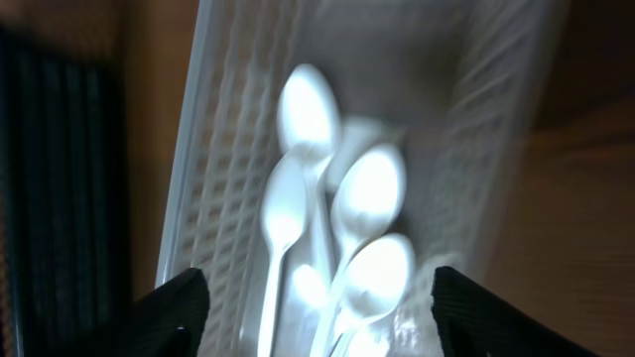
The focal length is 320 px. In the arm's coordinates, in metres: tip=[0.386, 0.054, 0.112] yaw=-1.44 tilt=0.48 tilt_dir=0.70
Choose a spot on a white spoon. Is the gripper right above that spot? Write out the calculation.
White spoon: pixel (308, 105)
Spot straight below the gripper: (359, 231)
Offset right in the image ≈ -0.032 m
Offset up in the image ≈ 0.076 m
Image right, in the arm's axes = (cos(yaw), sin(yaw)) = (cos(-1.44), sin(-1.44)) = (0.130, -0.991)
Image up, in the arm's axes = (-sin(yaw), cos(yaw)) = (0.991, 0.130)
Move = offset right · image right + offset up · image up = -0.032 · (0.130, -0.991) + 0.076 · (0.991, 0.130) = (0.071, 0.042) m
New position = tip + move = (0.386, 0.054) + (0.071, 0.042) = (0.457, 0.096) m
Length of the move = √(0.071² + 0.042²) = 0.082 m
Lined up (within 0.02 m)? 0.082 ≥ 0.02, so no
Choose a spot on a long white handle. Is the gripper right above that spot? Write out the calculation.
Long white handle: pixel (270, 305)
Spot straight below the gripper: (359, 231)
Offset right in the image ≈ -0.063 m
Offset up in the image ≈ -0.059 m
Image right, in the arm's axes = (cos(yaw), sin(yaw)) = (cos(-1.44), sin(-1.44)) = (0.130, -0.991)
Image up, in the arm's axes = (-sin(yaw), cos(yaw)) = (0.991, 0.130)
Move = offset right · image right + offset up · image up = -0.063 · (0.130, -0.991) + (-0.059) · (0.991, 0.130) = (-0.067, 0.055) m
New position = tip + move = (0.386, 0.054) + (-0.067, 0.055) = (0.319, 0.109) m
Length of the move = √((-0.067)² + 0.055²) = 0.087 m
Lined up (within 0.02 m)? 0.087 ≥ 0.02, so no
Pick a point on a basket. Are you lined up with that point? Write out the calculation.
Basket: pixel (472, 46)
Spot straight below the gripper: (359, 231)
Offset right in the image ≈ 0.063 m
Offset up in the image ≈ 0.110 m
Image right, in the arm's axes = (cos(yaw), sin(yaw)) = (cos(-1.44), sin(-1.44)) = (0.130, -0.991)
Image up, in the arm's axes = (-sin(yaw), cos(yaw)) = (0.991, 0.130)
Move = offset right · image right + offset up · image up = 0.063 · (0.130, -0.991) + 0.110 · (0.991, 0.130) = (0.117, -0.048) m
New position = tip + move = (0.386, 0.054) + (0.117, -0.048) = (0.503, 0.006) m
Length of the move = √(0.117² + (-0.048)²) = 0.126 m
Lined up (within 0.02 m)? 0.126 ≥ 0.02, so no
